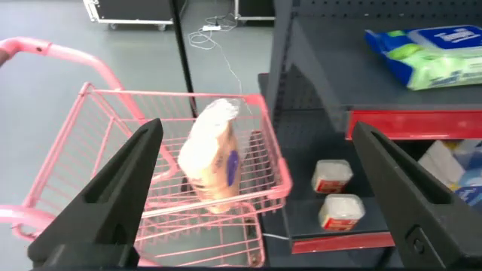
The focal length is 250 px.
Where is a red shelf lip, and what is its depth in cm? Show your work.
Position in the image: (405, 124)
Edge pixels: (413, 111), (413, 139)
Size in pixels = 139 − 111 = 28 px
Real size ≈ 3.9 cm
Depth = focal length × real size ÷ size in pixels = 250 × 3.9 ÷ 28 = 34.8 cm
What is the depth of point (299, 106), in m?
0.705
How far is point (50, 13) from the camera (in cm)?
253.0
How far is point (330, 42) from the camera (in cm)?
44.7
